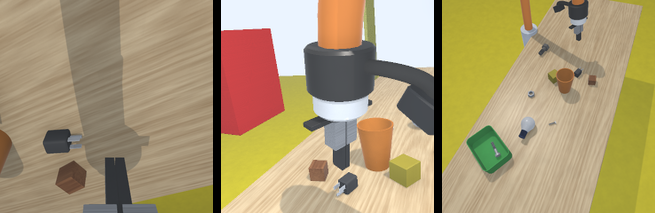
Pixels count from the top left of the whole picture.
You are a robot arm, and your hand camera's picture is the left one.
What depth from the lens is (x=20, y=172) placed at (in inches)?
11.98

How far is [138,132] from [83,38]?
141mm

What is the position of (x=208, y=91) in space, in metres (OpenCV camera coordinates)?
(0.118, -0.018, 0.222)

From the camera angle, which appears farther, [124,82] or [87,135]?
[87,135]

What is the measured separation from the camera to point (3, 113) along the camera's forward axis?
0.790 ft

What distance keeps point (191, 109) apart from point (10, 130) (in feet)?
0.783

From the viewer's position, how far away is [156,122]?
24.7 cm

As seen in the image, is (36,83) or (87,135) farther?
(87,135)

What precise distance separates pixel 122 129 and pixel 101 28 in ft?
0.429

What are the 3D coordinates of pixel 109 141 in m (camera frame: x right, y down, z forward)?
(0.003, 0.048, 0.265)

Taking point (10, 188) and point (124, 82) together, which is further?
point (10, 188)

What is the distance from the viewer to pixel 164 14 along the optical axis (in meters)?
0.178

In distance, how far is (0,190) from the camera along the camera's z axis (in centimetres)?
33.2

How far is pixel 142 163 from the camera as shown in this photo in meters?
0.290

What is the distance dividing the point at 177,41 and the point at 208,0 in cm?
4.2

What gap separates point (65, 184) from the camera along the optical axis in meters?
0.271

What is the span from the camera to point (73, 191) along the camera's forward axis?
279mm
